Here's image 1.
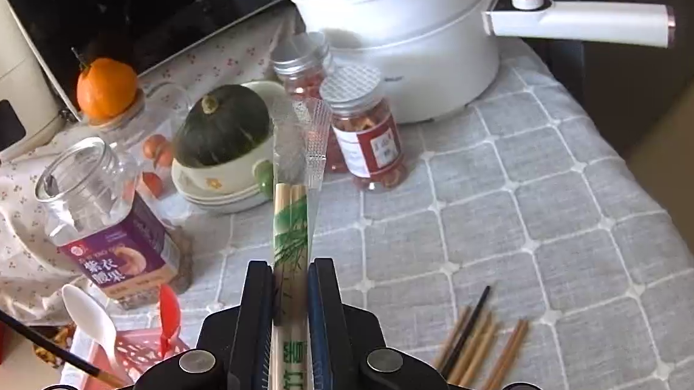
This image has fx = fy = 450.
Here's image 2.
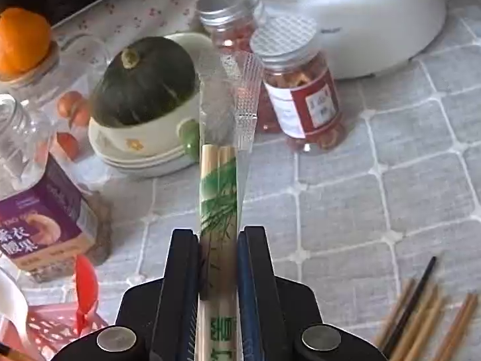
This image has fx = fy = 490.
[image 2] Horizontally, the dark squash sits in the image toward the left.
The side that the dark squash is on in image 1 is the left.
